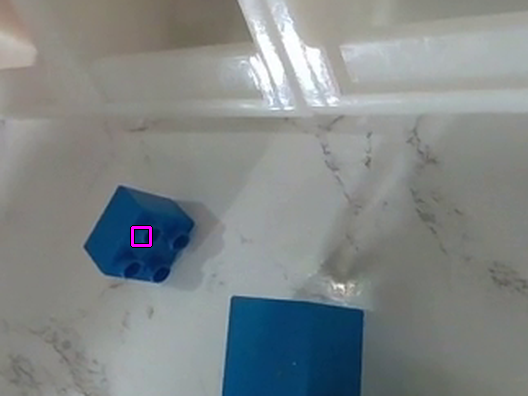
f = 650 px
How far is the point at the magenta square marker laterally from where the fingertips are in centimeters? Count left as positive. 3.3
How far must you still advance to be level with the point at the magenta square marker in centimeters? 13.7
